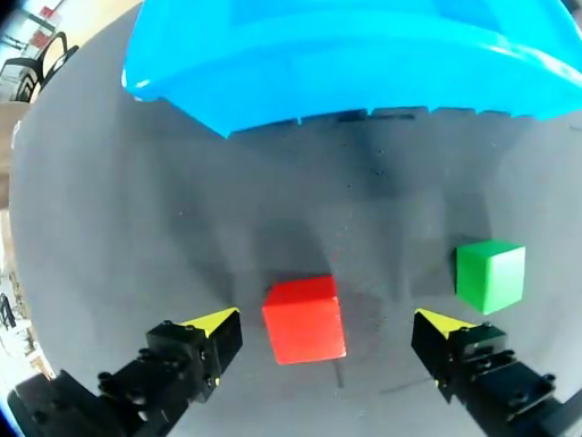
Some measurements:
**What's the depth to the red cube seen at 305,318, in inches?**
approximately 3 in

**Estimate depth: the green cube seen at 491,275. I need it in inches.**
approximately 3 in

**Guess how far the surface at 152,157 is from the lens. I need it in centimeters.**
approximately 12 cm

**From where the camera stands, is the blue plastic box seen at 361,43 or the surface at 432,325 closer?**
the blue plastic box seen at 361,43

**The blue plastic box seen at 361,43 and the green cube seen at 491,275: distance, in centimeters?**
approximately 10 cm

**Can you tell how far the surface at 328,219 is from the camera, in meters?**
approximately 0.11 m

